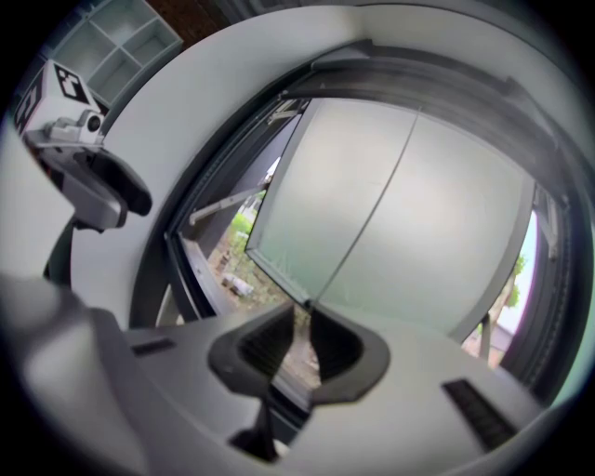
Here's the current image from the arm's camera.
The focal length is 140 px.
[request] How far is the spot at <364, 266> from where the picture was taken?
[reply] 0.380 m
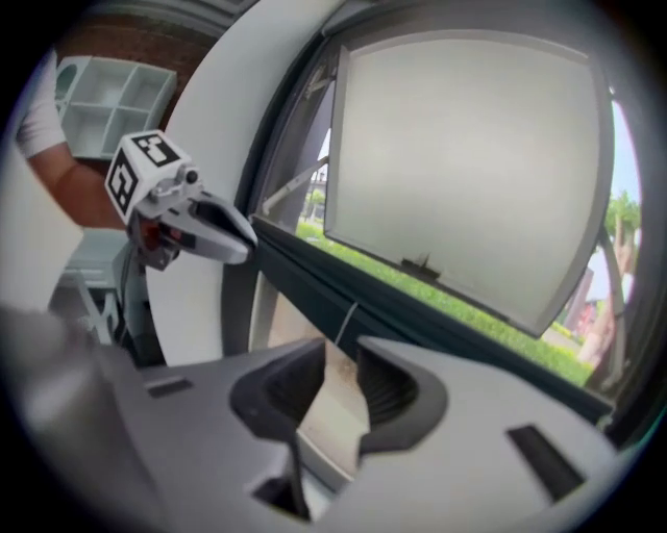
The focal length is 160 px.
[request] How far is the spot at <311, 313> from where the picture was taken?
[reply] 0.253 m
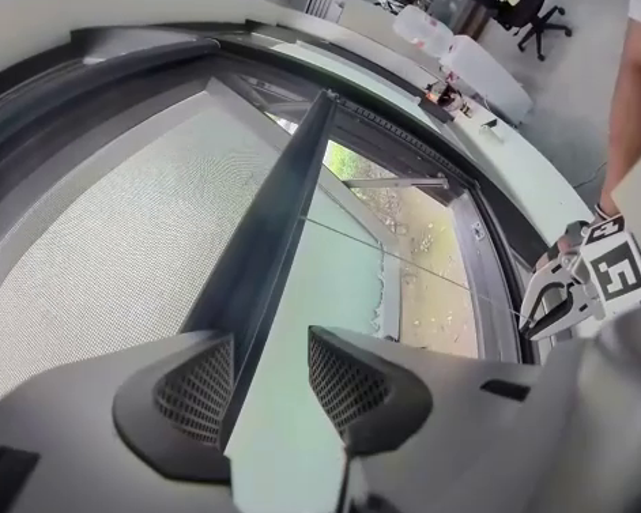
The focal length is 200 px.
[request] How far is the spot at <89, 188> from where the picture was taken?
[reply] 0.173 m
